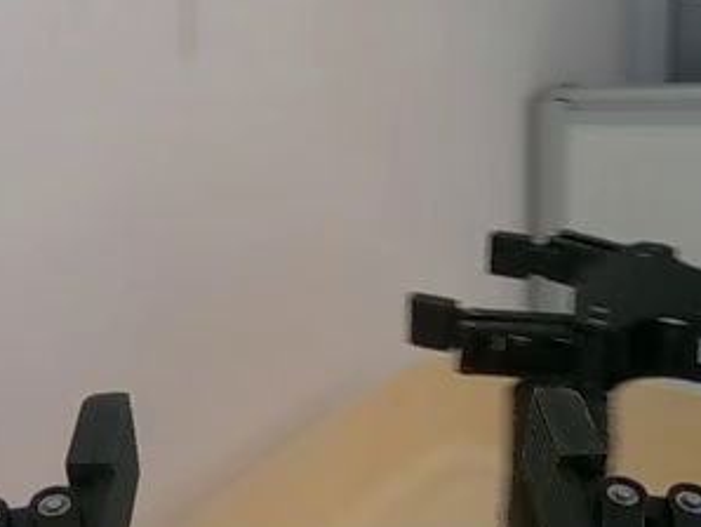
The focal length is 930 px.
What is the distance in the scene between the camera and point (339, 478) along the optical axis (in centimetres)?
65.5

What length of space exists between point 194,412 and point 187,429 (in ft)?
0.036

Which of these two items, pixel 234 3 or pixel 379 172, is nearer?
pixel 234 3

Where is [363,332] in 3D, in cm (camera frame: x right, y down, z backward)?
(1.0, 5.5, -71.8)

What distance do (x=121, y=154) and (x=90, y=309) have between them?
83mm

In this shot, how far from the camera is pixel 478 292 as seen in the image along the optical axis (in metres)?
0.872

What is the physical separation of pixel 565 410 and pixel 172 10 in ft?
1.270

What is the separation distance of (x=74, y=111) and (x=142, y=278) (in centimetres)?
10.4

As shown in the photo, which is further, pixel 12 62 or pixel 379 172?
pixel 379 172

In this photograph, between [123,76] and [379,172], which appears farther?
[379,172]

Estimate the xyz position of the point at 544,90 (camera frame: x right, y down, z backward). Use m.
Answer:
(0.187, -0.166, -0.918)

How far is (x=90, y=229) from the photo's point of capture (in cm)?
47.5

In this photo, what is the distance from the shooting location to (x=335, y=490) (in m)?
0.647

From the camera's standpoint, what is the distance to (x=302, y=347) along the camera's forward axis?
65.4cm

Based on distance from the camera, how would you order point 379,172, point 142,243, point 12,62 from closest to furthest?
1. point 12,62
2. point 142,243
3. point 379,172

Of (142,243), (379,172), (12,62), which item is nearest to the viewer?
(12,62)

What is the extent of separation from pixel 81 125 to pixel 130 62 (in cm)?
4.5

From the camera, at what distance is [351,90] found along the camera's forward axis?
0.651 metres

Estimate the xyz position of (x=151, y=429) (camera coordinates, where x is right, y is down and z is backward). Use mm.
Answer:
(-117, 98, -538)

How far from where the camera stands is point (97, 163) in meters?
0.472

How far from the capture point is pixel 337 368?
0.694 m

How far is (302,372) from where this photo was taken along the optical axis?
25.91 inches

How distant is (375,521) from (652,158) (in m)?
0.389
